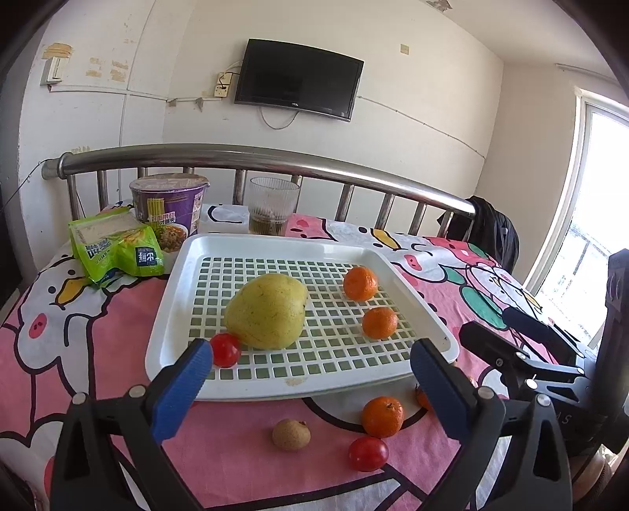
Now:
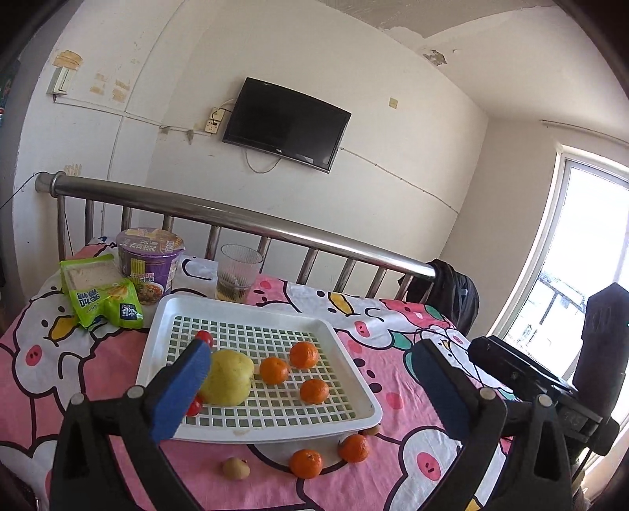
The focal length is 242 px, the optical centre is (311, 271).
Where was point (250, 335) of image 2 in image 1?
[293, 269]
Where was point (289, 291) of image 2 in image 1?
[329, 228]
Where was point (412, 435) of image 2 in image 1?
[487, 374]
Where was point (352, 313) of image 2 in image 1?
[399, 248]
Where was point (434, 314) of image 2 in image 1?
[479, 252]
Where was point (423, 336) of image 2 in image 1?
[473, 273]
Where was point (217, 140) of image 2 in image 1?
[229, 103]
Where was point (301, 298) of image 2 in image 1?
[343, 234]
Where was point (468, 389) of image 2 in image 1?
on the gripper
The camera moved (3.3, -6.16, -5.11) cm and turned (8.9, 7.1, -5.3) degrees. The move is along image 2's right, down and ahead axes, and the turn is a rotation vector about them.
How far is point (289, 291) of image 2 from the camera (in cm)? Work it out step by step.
Same point in image 1: (329, 228)
Lens distortion: small
Without the rotation = (329, 228) rotated by (-8.9, -7.1, 5.3) degrees = (301, 267)
Parallax in y = 267 − 291 = -24 px
Pixels from centre = 267 − 271 = -4 px
Depth = (focal length × move down − pixels from centre × move ahead) / parallax = (242 × (-6.16) − (-4) × (-5.11)) / (-24) = (-1490.72 − 20.44) / (-24) = -1511.16 / (-24) = 63.0 cm
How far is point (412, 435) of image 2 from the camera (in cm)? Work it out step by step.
Same point in image 1: (487, 374)
Lens distortion: too large to triangulate
Depth by eye ≈ 29.7 cm
